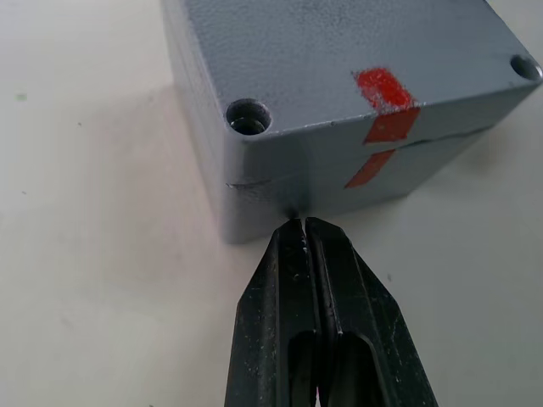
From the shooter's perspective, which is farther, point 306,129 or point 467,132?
point 467,132

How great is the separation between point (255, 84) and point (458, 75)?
0.042m

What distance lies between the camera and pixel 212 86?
0.200 ft

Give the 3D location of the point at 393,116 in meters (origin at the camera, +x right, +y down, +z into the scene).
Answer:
(0.025, -0.017, 0.068)

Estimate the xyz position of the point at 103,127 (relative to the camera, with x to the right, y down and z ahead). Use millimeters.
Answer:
(-59, -26, 117)

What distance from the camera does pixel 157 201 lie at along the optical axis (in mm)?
109

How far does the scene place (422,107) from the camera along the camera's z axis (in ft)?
0.221

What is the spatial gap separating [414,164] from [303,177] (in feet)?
0.106

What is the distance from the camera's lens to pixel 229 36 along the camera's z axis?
0.067 m

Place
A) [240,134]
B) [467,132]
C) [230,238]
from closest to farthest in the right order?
[240,134]
[467,132]
[230,238]

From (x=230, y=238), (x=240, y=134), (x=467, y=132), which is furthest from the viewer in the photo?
(x=230, y=238)

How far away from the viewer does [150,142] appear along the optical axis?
4.62 inches

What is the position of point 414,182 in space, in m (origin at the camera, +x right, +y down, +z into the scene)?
(0.045, -0.006, 0.105)

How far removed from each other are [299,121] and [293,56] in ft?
0.052

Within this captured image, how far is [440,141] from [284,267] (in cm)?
5.0

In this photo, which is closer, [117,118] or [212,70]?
[212,70]

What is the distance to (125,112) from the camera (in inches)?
4.77

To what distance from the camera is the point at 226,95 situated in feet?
0.199

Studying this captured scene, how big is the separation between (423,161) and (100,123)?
10.7cm

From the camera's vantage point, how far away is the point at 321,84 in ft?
0.212

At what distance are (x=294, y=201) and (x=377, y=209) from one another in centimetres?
4.0

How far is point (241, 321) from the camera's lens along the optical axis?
62mm

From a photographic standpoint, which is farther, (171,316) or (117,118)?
(117,118)
